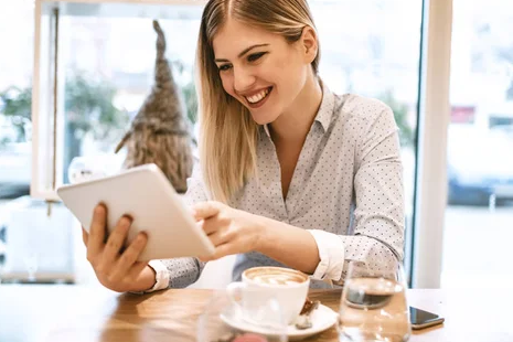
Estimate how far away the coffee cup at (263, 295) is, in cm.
87.0
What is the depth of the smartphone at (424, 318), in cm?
101.2
